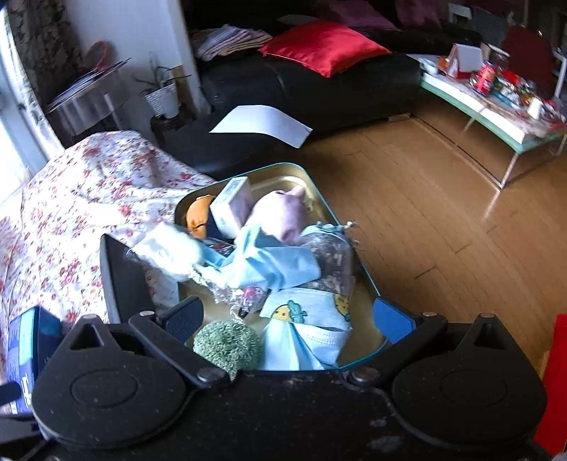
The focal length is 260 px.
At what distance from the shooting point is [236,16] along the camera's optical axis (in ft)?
4.525

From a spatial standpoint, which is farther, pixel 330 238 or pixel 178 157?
pixel 178 157

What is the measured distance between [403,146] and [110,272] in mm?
1128

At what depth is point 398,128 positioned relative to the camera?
111.8 centimetres

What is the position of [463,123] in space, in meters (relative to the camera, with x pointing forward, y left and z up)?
(1.105, -0.929, 0.592)

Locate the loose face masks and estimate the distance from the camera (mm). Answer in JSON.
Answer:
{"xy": [301, 340], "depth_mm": 227}

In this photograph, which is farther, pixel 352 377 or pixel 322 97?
pixel 322 97

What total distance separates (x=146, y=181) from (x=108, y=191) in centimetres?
8.4

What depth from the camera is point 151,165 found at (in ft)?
1.612

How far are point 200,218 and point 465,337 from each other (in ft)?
0.995

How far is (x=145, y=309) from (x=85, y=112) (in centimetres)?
78.4

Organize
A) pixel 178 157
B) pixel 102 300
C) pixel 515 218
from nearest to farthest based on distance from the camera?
pixel 102 300, pixel 178 157, pixel 515 218

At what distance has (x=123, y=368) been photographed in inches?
1.95

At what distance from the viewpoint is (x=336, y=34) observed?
2.780 feet

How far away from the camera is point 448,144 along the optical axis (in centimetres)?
102.4

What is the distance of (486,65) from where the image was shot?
65.9 cm

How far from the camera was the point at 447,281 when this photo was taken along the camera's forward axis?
2.094 ft

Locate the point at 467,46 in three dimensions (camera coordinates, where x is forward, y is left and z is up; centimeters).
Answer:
(75.1, -79.3, 84.0)
